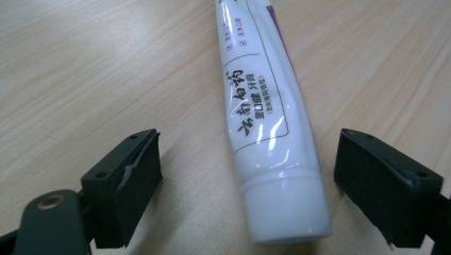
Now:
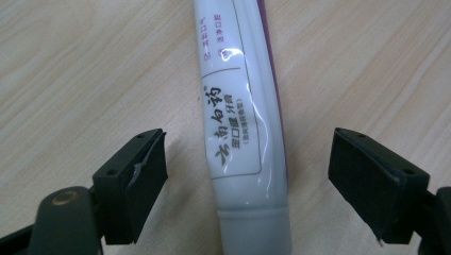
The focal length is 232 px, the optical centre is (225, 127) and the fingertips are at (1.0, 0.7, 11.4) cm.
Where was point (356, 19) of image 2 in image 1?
[359, 37]
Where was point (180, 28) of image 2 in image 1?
[202, 43]
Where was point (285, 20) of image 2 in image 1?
[295, 38]
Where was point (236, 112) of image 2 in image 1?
[258, 88]
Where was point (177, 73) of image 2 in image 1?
[197, 77]
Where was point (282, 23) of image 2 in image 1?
[292, 40]
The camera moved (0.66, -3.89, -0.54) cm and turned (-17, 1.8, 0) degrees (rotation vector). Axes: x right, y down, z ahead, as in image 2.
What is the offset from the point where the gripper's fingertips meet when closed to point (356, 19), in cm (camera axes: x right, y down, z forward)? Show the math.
In image 1: (359, 37)
Lens distortion: small
Corrected for the turn = (359, 37) rotated by (17, -1.8, 0) degrees = (373, -53)
Disparity in y = -53 − 19 = -72 px
Pixels from centre = -53 − 127 = -180 px
Depth = (focal length × move down − pixels from centre × move ahead) ÷ disparity = (232 × (-3.89) − (-180) × (-0.54)) ÷ (-72) = (-902.48 − 97.2) ÷ (-72) = -999.68 ÷ (-72) = 13.9 cm
Right of the camera ≈ 8.0 cm
Down from the camera ≈ -6.6 cm
Offset = (right, down, depth) − fingertips = (8.0, -6.6, 13.9) − (1.0, 0.7, 11.4) = (7.0, -7.3, 2.5) cm
Between the fingers? no
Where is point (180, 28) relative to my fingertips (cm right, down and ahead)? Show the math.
In image 1: (202, 43)
Lens distortion: small
Corrected for the turn = (202, 43) rotated by (17, -1.8, 0) degrees = (190, -48)
Disparity in y = -48 − 28 = -76 px
Pixels from centre = -48 − 127 = -175 px
Depth = (focal length × move down − pixels from centre × move ahead) ÷ disparity = (232 × (-3.89) − (-175) × (-0.54)) ÷ (-76) = (-902.48 − 94.5) ÷ (-76) = -996.98 ÷ (-76) = 13.1 cm
Right of the camera = (x − centre x) × depth ÷ focal length = (180 − 225) × 13.1 ÷ 232 = -2.5 cm
Down from the camera = (y − centre y) × depth ÷ focal length = (28 − 127) × 13.1 ÷ 232 = -5.6 cm
Offset = (right, down, depth) − fingertips = (-2.5, -5.6, 13.1) − (1.0, 0.7, 11.4) = (-3.5, -6.3, 1.7) cm
Between the fingers? no
